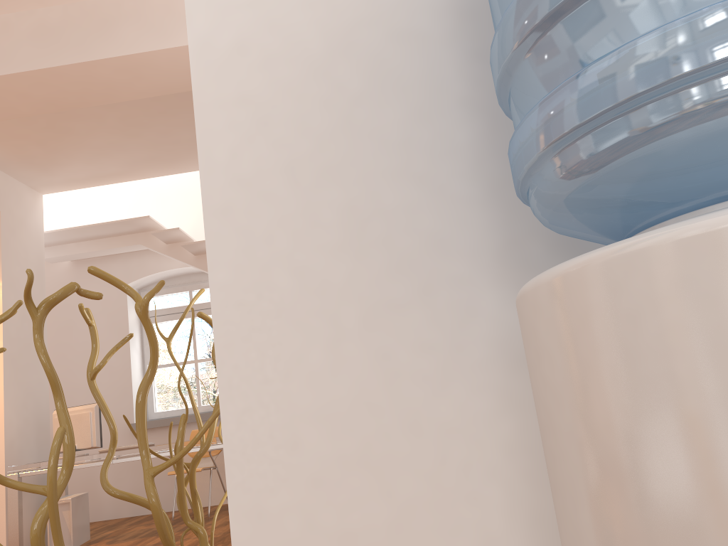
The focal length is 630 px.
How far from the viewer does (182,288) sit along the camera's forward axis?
7.80 m

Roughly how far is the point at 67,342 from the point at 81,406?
2.30m

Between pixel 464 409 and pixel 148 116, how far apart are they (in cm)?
505

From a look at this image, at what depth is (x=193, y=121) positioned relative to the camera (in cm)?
540

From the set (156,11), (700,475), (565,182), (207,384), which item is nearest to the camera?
(700,475)

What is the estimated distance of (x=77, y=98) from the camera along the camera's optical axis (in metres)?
4.05

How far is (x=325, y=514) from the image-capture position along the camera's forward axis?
0.75 meters

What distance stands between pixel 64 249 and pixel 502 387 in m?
7.09

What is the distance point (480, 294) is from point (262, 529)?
39 cm

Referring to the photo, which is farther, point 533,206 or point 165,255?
point 165,255

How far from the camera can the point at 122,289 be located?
1087 mm

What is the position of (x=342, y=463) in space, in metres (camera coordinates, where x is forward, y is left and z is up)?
(0.76, 0.03, -0.23)

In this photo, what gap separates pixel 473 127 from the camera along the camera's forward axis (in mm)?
838

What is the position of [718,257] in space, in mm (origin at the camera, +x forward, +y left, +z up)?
(365, -205, 9)

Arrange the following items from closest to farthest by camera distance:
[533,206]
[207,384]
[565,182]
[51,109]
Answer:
1. [565,182]
2. [533,206]
3. [51,109]
4. [207,384]

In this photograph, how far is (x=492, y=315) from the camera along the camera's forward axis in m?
0.79

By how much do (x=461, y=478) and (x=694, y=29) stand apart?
0.54 meters

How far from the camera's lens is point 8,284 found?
5683 mm

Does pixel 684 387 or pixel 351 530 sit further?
pixel 351 530

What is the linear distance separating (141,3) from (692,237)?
4000 millimetres

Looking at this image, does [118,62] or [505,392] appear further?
[118,62]

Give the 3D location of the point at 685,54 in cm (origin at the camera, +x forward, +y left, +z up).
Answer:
(40, -21, 14)

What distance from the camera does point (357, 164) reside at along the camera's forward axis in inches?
33.0
